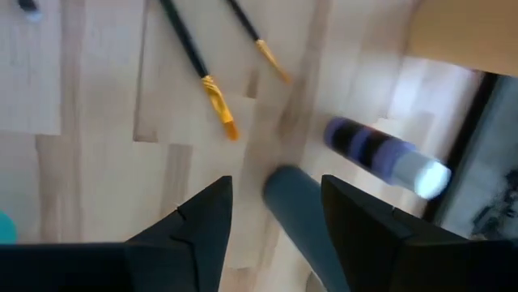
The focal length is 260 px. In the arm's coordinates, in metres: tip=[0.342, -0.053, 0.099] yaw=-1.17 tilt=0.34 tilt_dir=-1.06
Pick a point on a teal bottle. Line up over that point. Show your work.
Teal bottle: pixel (301, 223)
Spot straight below the gripper: (225, 125)
Error right in the image ≈ 0.041 m
Error up in the image ≈ -0.062 m
Image right, in the arm's axes = (cos(yaw), sin(yaw)) = (cos(-1.17), sin(-1.17)) = (0.390, -0.921)
Image up, in the arm's axes = (-sin(yaw), cos(yaw)) = (0.921, 0.390)
Move = error right * image right + error up * image up = 0.041 * (0.390, -0.921) + (-0.062) * (0.921, 0.390) = (-0.041, -0.062) m
Goal = tip + move = (0.342, -0.053) + (-0.041, -0.062) = (0.301, -0.115) m
Length of the move = sqrt((-0.041)^2 + (-0.062)^2) = 0.074 m
Lined up already (within 0.02 m)? 0.074 >= 0.02, so no
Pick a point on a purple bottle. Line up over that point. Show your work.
Purple bottle: pixel (387, 156)
Spot straight below the gripper: (225, 125)
Error right in the image ≈ 0.101 m
Error up in the image ≈ -0.015 m
Image right, in the arm's axes = (cos(yaw), sin(yaw)) = (cos(-1.17), sin(-1.17)) = (0.390, -0.921)
Image up, in the arm's axes = (-sin(yaw), cos(yaw)) = (0.921, 0.390)
Move = error right * image right + error up * image up = 0.101 * (0.390, -0.921) + (-0.015) * (0.921, 0.390) = (0.026, -0.099) m
Goal = tip + move = (0.342, -0.053) + (0.026, -0.099) = (0.368, -0.152) m
Length of the move = sqrt(0.026^2 + (-0.099)^2) = 0.102 m
Lined up already (within 0.02 m)? 0.102 >= 0.02, so no
